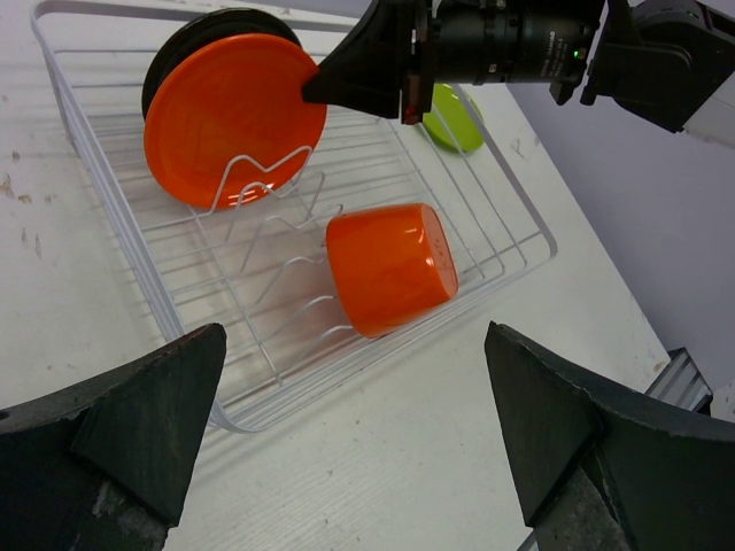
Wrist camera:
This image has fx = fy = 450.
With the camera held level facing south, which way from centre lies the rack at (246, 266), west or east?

east

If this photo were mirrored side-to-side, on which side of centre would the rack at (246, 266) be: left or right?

right

